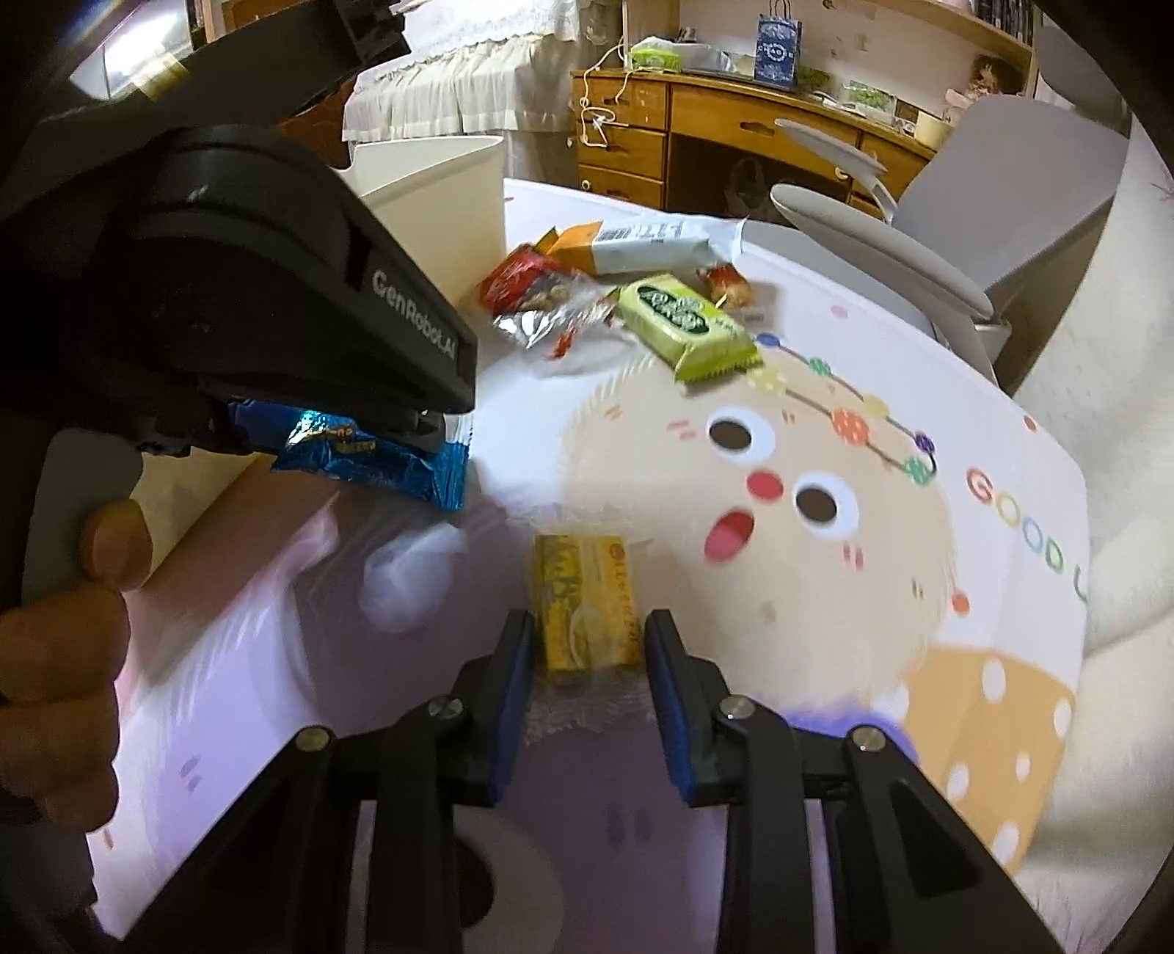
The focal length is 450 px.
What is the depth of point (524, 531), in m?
0.158
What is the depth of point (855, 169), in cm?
55.0
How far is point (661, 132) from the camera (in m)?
0.872
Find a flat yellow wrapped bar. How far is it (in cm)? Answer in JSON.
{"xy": [584, 602], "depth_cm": 12.8}
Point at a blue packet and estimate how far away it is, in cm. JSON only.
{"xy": [382, 463], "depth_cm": 14.2}
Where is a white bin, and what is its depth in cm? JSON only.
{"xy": [434, 199], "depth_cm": 16.8}
